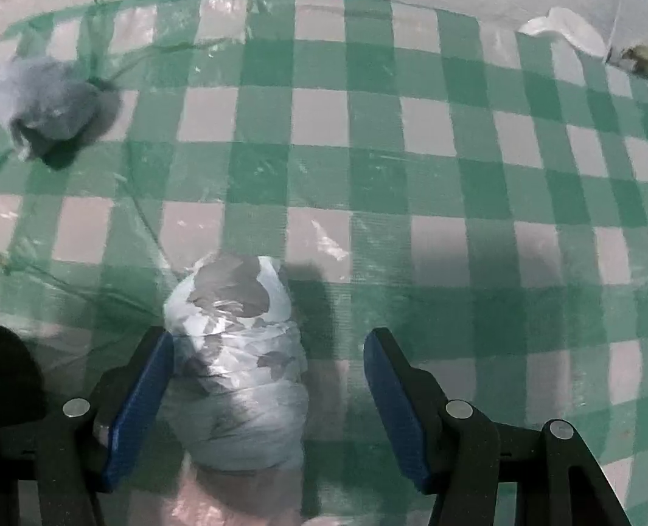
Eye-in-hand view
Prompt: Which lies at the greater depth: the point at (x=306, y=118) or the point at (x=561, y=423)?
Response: point at (x=306, y=118)

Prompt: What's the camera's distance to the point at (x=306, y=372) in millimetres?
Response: 154

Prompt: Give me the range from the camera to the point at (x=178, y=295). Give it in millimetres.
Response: 123

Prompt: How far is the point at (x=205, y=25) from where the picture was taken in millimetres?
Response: 185

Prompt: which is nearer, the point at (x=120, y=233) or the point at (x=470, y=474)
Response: point at (x=470, y=474)

